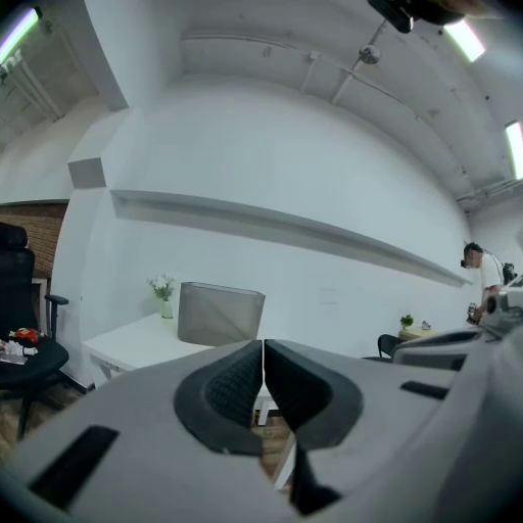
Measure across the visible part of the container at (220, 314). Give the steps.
Real size ~ 32.9 cm
Edge pixels: (178, 310), (260, 323)
Size in pixels = sqrt((260 - 178)**2 + (323 - 310)**2) = 83 px
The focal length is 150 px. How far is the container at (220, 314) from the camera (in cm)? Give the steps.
Depth = focal length * real size / size in pixels = 150 * 32.9 / 83 = 59.5 cm
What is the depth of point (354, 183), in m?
1.038
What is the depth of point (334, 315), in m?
1.066
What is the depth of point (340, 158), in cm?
104.6
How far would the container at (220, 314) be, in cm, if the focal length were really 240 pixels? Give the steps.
Depth = focal length * real size / size in pixels = 240 * 32.9 / 83 = 95.1 cm
